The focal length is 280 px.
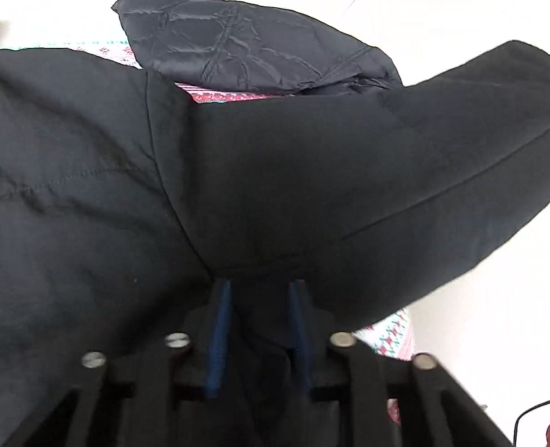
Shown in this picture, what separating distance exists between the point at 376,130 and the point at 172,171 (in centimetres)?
11.3

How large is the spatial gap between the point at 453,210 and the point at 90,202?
173mm

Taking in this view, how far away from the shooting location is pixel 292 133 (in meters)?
0.15

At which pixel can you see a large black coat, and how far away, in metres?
(57, 187), 0.094 metres

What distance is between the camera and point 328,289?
0.13 metres

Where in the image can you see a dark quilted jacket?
(252, 47)

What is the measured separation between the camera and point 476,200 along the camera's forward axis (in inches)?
4.82

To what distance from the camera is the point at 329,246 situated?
5.10 inches

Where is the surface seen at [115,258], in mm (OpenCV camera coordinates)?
(-64, 14, 99)

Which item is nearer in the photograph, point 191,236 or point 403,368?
point 403,368

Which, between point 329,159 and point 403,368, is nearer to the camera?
point 403,368

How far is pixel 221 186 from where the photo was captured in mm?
135

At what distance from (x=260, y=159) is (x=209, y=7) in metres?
0.27

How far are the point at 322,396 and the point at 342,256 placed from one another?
0.250 feet

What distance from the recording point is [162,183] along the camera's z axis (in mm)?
123

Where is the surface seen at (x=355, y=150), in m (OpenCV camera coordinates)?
(0.043, -0.039, 0.142)

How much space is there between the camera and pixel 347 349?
0.222 ft

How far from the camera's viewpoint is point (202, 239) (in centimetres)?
12.7

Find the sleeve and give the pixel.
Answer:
[405,169]
